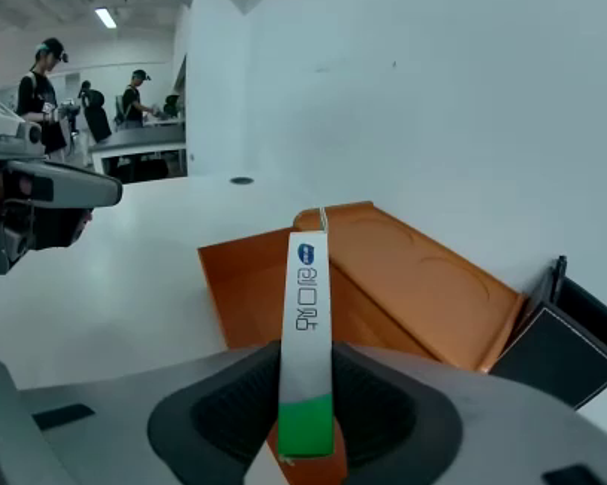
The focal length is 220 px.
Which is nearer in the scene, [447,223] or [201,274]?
[447,223]

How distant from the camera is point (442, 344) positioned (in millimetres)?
149

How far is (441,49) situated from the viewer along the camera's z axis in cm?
19.6

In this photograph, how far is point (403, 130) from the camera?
0.276m

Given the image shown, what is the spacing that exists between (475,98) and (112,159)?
7.276 feet

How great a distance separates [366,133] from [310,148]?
16.9cm

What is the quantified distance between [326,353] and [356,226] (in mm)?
215

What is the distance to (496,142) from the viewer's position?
0.602ft

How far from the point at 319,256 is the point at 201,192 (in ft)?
1.712

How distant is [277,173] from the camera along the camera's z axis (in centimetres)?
63.8

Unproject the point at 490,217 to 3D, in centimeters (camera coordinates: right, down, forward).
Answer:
(21.0, -2.5, 21.0)

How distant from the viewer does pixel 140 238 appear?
0.346 metres

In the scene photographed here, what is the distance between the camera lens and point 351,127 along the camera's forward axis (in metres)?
0.356

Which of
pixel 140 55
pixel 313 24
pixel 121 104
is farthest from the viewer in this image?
pixel 140 55

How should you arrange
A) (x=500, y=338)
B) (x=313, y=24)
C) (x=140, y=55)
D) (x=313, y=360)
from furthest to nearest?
(x=140, y=55)
(x=313, y=24)
(x=500, y=338)
(x=313, y=360)

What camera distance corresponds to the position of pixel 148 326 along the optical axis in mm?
214

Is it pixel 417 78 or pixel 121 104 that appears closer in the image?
pixel 417 78

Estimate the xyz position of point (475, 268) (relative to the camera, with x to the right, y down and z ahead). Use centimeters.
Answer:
(20.3, 3.3, 22.9)

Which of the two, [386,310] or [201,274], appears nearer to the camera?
[386,310]

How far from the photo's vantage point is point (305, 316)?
0.106 m

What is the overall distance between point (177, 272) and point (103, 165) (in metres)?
1.603

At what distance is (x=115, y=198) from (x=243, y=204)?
1.108 ft

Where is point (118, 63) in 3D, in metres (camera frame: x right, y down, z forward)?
(-3.953, -3.735, 3.099)
